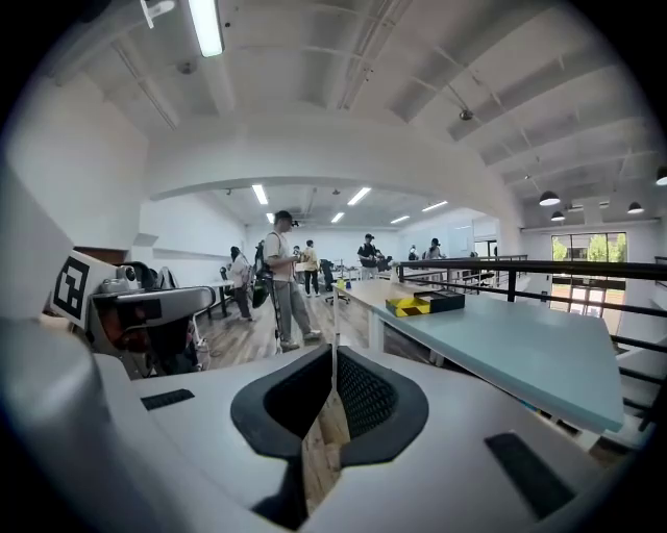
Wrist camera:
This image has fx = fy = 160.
dist the box at [426, 303] to the point at [389, 307]: 0.2 m
the box at [426, 303] camera distance: 0.8 m
farther of the point at [315, 228] and the point at [278, 130]: the point at [315, 228]
